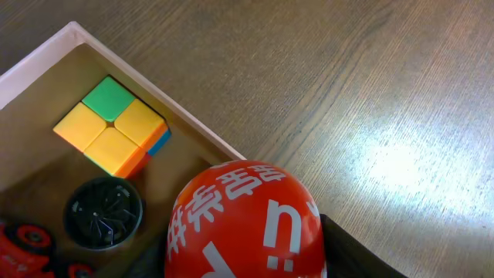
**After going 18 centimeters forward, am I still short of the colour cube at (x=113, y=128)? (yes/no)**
No

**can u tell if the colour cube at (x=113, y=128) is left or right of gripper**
left

